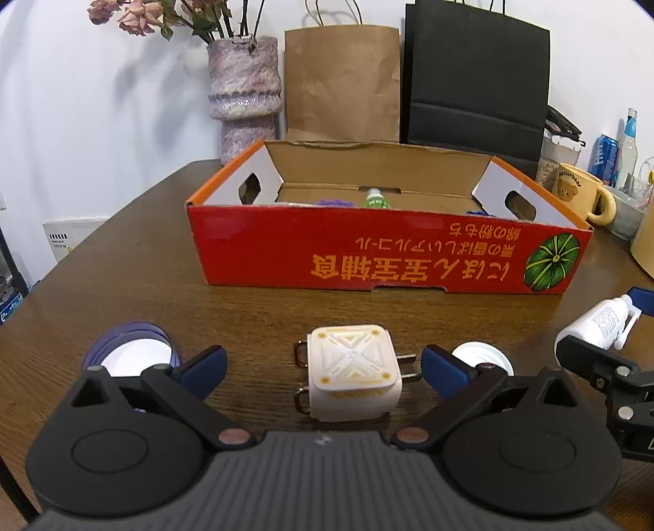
Is the surface at (186, 146) or is the surface at (125, 318) the farther one from the camera? Tell me briefly.
The surface at (186, 146).

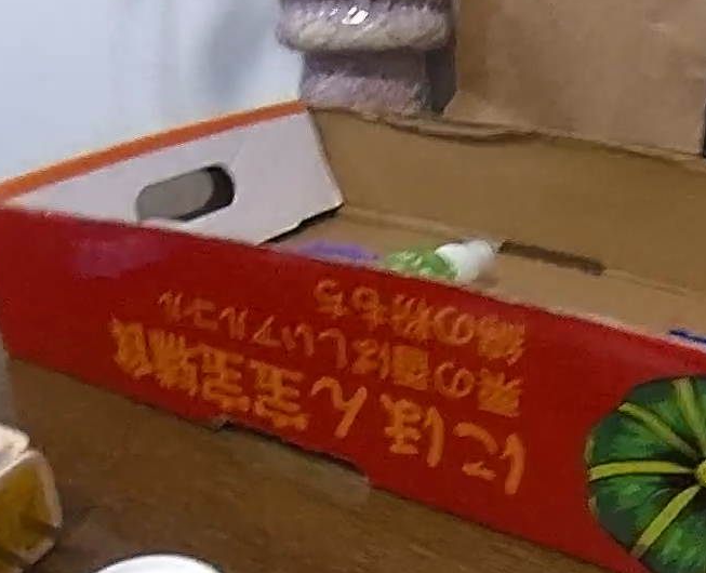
Is the surface at (669, 108) or is the surface at (450, 34) the farther one from the camera? Tell me briefly.
The surface at (450, 34).

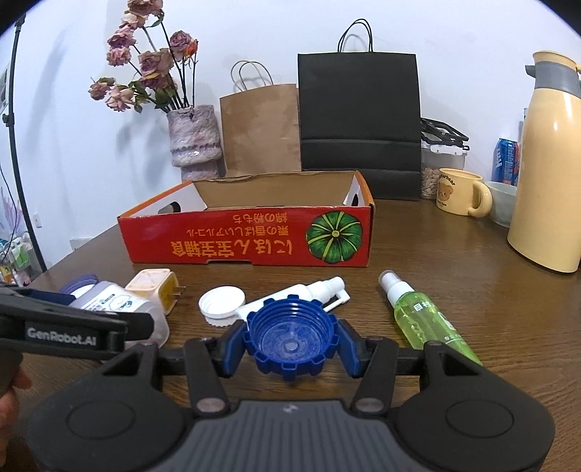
Is the surface at (185, 275) or is the surface at (155, 423) the farther one from the camera? Tell me briefly.
The surface at (185, 275).

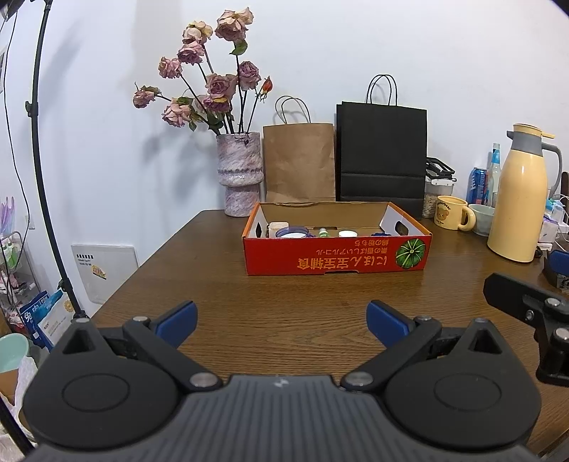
Is the surface at (275, 352) or is the surface at (347, 161) the farther one from the camera? Tell me briefly.
The surface at (347, 161).

